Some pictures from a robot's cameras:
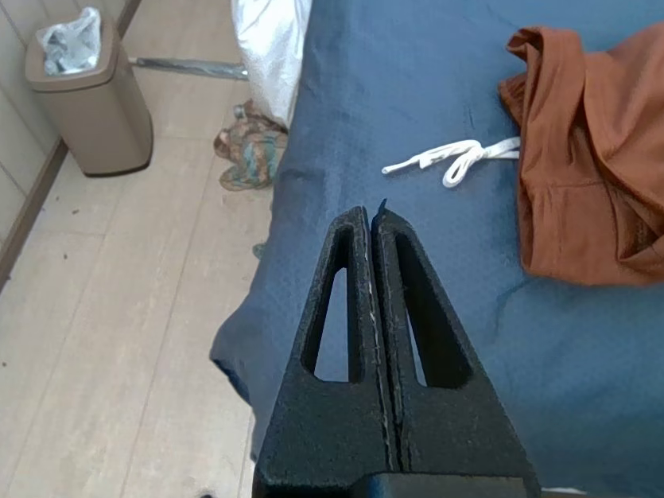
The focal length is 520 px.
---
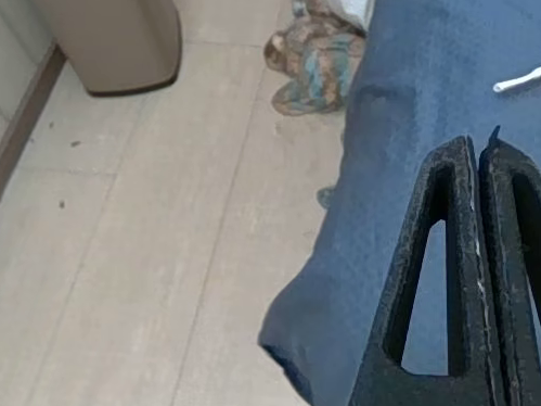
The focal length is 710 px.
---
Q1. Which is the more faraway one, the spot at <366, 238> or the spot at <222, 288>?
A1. spot at <222, 288>

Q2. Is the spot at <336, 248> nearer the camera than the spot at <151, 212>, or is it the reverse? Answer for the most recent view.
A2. spot at <336, 248>

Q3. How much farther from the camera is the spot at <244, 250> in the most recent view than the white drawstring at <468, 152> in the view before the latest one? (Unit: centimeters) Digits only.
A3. 64.8

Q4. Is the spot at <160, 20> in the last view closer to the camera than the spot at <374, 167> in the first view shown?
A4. no

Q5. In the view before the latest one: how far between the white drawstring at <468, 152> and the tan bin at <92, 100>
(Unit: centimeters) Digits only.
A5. 89.9

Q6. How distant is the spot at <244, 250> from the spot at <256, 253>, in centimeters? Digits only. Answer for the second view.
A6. 2.1

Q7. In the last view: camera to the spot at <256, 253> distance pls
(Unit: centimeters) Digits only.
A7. 116.0

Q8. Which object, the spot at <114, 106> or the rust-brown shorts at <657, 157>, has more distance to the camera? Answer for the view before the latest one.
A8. spot at <114, 106>

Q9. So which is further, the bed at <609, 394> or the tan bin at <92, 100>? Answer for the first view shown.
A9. tan bin

